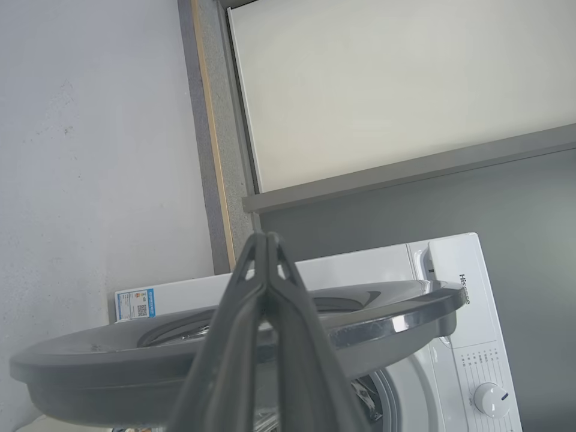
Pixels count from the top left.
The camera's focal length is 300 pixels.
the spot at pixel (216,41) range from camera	5.2 ft
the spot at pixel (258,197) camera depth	4.9 ft
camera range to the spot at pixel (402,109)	4.8 ft
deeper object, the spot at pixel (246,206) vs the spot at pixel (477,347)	the spot at pixel (246,206)
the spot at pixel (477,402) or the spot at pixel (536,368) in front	the spot at pixel (477,402)
